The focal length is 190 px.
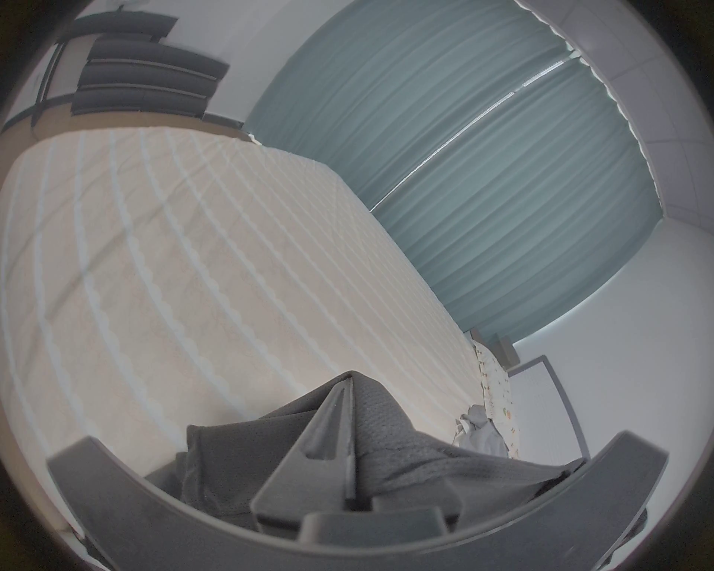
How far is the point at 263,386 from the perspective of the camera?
0.220 m

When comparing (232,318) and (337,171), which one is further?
(337,171)

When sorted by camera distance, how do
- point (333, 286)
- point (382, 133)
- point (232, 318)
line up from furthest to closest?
point (382, 133), point (333, 286), point (232, 318)

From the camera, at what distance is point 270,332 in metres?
0.274

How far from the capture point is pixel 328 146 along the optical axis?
4.504 feet

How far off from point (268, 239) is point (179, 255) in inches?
7.24

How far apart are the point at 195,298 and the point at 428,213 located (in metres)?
1.448

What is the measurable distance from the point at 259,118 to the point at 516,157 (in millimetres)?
2266

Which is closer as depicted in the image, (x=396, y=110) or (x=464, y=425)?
(x=464, y=425)

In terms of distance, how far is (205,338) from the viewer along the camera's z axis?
198mm

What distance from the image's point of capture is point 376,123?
1183mm

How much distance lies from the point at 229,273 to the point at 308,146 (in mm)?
1663

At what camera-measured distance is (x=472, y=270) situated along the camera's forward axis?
135.8 centimetres

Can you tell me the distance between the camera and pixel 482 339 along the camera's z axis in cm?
145.7

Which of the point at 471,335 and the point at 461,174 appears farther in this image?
the point at 471,335

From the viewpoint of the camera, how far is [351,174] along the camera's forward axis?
1.401 meters

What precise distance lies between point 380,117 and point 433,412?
69.18 inches

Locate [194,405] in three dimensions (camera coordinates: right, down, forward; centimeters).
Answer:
(-17.5, 13.0, 14.9)

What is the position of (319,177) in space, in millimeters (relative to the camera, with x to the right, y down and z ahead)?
(-180, -524, 855)

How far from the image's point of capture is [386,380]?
1.309ft

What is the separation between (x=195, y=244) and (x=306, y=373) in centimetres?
27.1

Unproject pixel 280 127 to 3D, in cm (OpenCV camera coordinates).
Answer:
(-70.1, -147.1, 141.3)

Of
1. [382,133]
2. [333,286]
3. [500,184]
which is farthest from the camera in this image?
[382,133]
